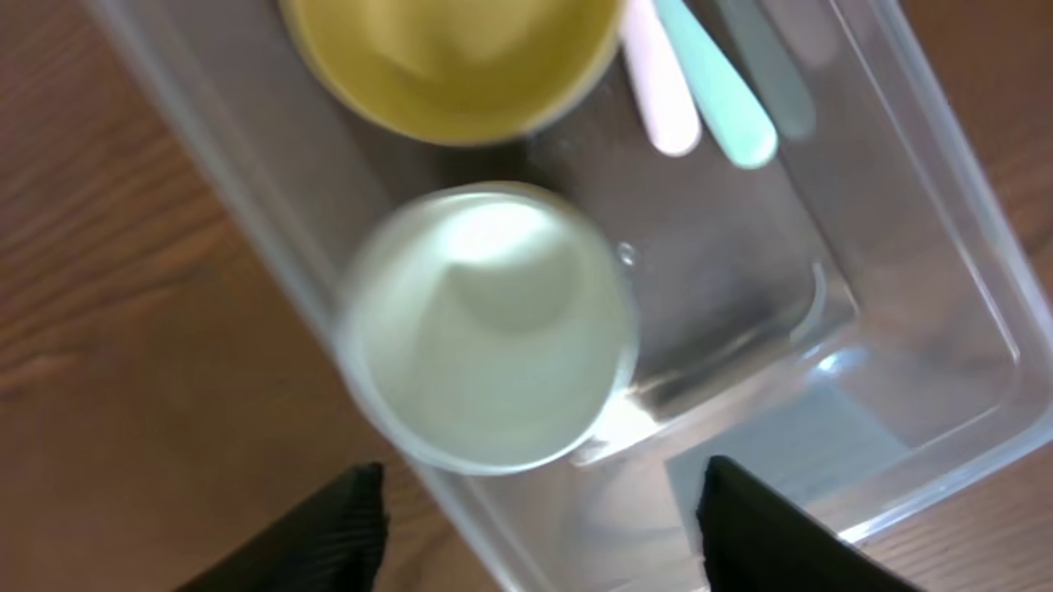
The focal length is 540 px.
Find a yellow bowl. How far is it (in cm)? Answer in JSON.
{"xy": [463, 71], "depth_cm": 22.4}
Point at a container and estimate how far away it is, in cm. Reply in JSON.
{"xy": [846, 328], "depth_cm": 25.0}
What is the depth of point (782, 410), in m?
0.233
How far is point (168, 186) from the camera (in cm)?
26.8
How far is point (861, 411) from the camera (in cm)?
20.2
